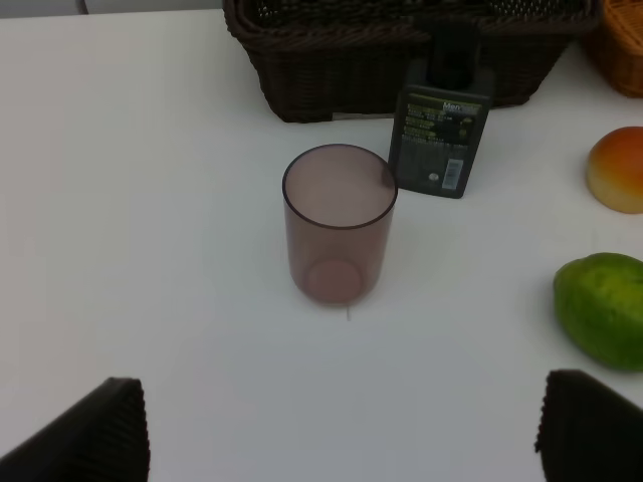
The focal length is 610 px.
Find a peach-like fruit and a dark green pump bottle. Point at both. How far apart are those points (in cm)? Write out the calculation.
Peach-like fruit: pixel (616, 170), depth: about 46.5 cm
Dark green pump bottle: pixel (443, 132), depth: about 43.1 cm
Gap in the image plane: about 13.8 cm
Depth gap = 46.5 - 43.1 = 3.4 cm
Distance = sqrt(gap in the image plane^2 + depth gap^2) = sqrt(13.8^2 + 3.4^2) = 14.2 cm
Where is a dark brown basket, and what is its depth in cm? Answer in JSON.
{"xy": [331, 60], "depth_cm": 46.7}
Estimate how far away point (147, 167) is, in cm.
49.1
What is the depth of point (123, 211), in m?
0.463
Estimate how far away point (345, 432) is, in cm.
36.7
